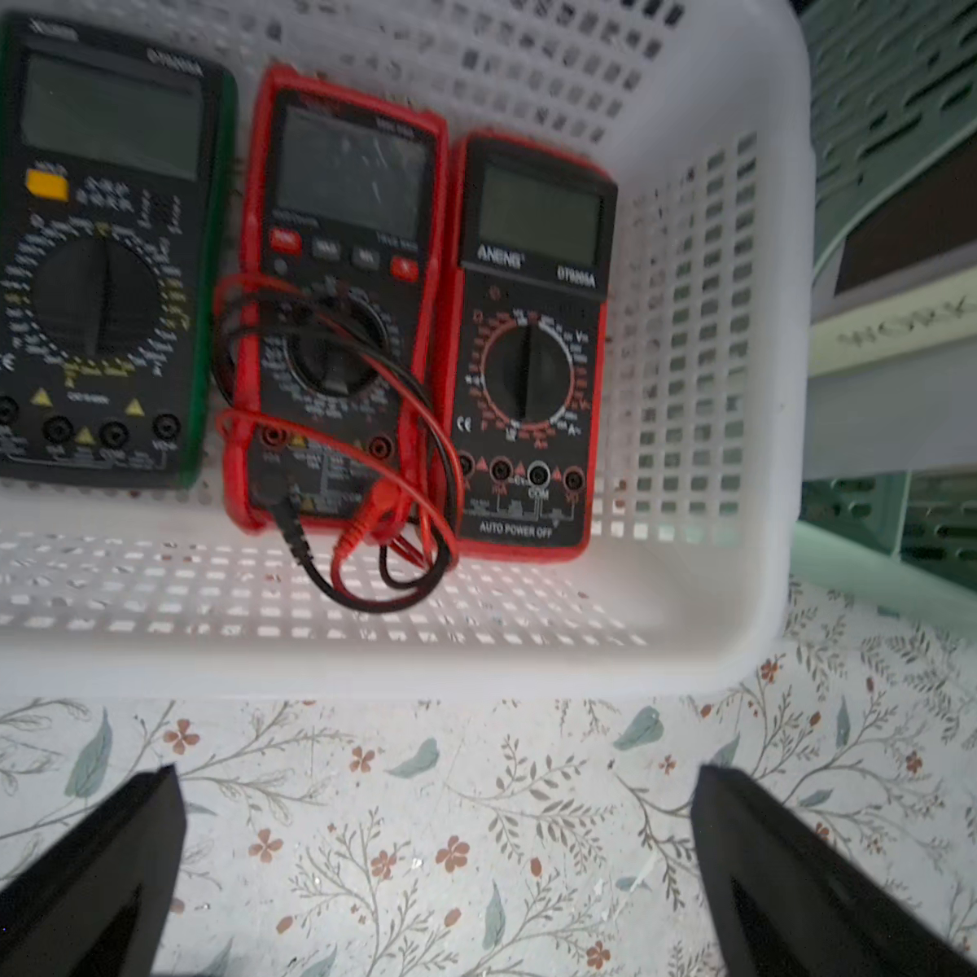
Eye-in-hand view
Question: Which side of the fingers is the red-cased black-faced multimeter at (x=346, y=168) on, and how far over (centimeters)? No need to be exact. Answer in a sentence.
Answer: Taken left-right from the claw, the red-cased black-faced multimeter at (x=346, y=168) is located 3 centimeters to the left.

Question: How far does the arm still need to advance before the fingertips are even with the red-cased black-faced multimeter at (x=346, y=168) (centimeters)? No need to be exact. Answer in a sentence.
Answer: Counting only the direction the gripper points, the red-cased black-faced multimeter at (x=346, y=168) is ahead of the jaw tips by 18 centimeters.

